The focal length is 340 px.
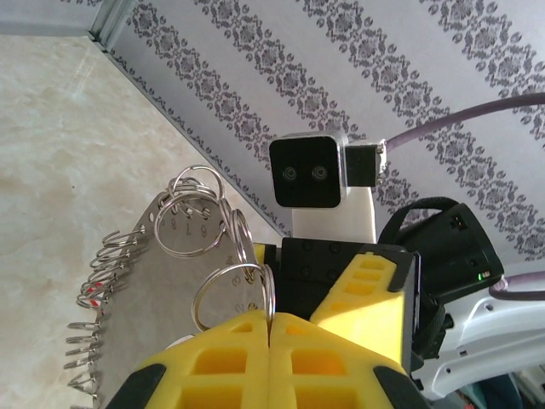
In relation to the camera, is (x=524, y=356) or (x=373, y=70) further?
(x=373, y=70)

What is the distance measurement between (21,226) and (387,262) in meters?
0.374

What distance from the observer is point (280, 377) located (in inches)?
2.41

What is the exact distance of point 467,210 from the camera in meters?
0.230

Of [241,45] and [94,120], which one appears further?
[241,45]

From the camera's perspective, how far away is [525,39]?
1.673 ft

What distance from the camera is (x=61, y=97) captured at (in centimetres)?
49.9

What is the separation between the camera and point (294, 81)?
0.641 m

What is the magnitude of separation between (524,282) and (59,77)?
65.6cm

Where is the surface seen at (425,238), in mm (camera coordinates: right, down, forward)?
(112, 22, 235)

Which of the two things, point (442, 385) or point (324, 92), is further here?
point (324, 92)

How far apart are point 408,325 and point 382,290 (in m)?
0.017

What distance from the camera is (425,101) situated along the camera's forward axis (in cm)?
58.7

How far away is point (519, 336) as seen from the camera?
351mm

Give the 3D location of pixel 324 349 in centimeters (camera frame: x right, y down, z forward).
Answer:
(1.2, 3.1, 7.2)

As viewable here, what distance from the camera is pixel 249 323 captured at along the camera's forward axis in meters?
0.083

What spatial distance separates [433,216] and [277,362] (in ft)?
0.712

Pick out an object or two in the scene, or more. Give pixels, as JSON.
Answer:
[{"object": "large thin grey metal keyring", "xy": [149, 290]}]
